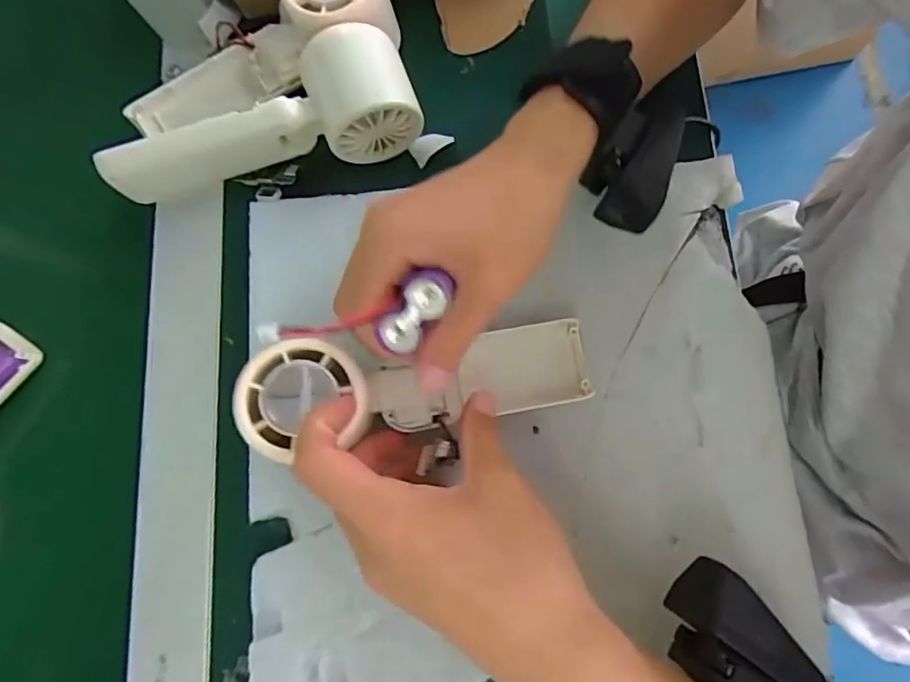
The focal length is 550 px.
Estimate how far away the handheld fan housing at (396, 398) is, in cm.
26.8
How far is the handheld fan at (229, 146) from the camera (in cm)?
30.8
